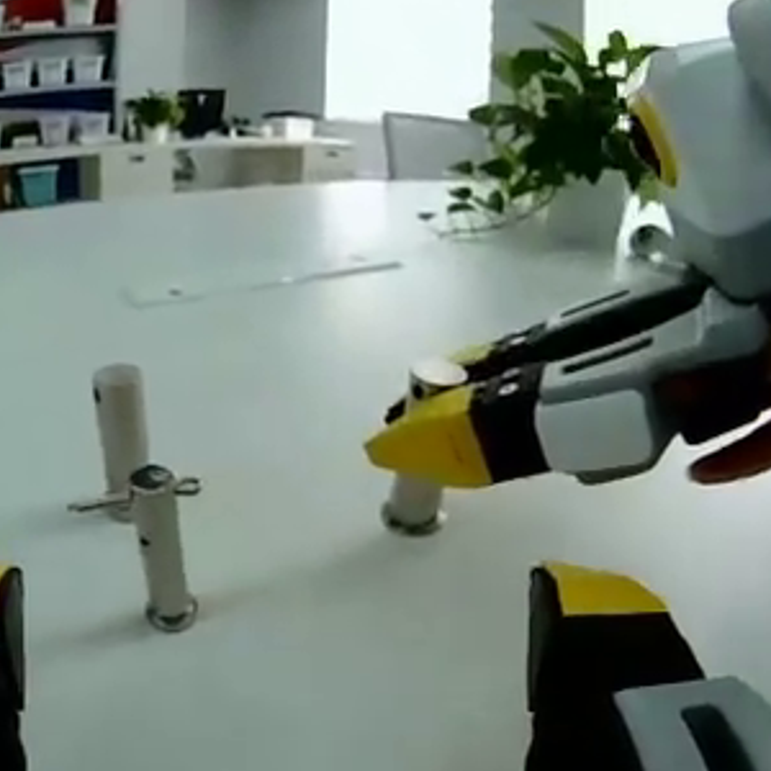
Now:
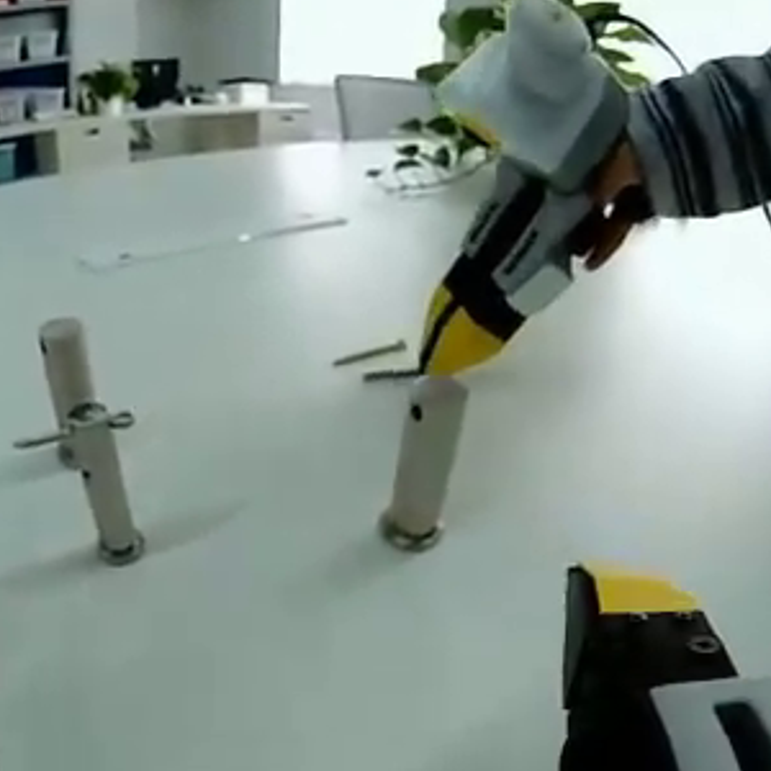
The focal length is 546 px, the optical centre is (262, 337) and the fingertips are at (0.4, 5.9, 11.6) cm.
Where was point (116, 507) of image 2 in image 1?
[173, 576]
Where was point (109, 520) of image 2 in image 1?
[163, 588]
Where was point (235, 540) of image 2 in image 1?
[293, 609]
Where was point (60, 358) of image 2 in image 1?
[114, 406]
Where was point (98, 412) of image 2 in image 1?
[163, 477]
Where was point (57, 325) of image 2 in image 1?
[113, 371]
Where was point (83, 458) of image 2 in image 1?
[142, 525]
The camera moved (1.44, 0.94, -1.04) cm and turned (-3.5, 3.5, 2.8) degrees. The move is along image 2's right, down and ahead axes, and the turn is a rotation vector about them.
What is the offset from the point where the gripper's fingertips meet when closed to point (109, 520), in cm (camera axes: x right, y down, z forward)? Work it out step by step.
In image 1: (163, 588)
Lens distortion: too large to triangulate
Depth ≈ 17.8 cm
Right of the camera ≈ -5.4 cm
Down from the camera ≈ 6.4 cm
Offset = (right, down, depth) - fingertips = (-5.4, 6.4, 17.8) - (0.4, 5.9, 11.6) = (-5.8, 0.5, 6.2) cm
If I closed now, would that point be between the fingertips? no
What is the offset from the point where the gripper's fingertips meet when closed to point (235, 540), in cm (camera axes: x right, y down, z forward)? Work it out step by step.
In image 1: (293, 609)
Lens distortion: too large to triangulate
Depth ≈ 19.6 cm
Right of the camera ≈ -1.0 cm
Down from the camera ≈ 7.7 cm
Offset = (right, down, depth) - fingertips = (-1.0, 7.7, 19.6) - (0.4, 5.9, 11.6) = (-1.4, 1.8, 8.0) cm
If I closed now, would that point be between the fingertips? no
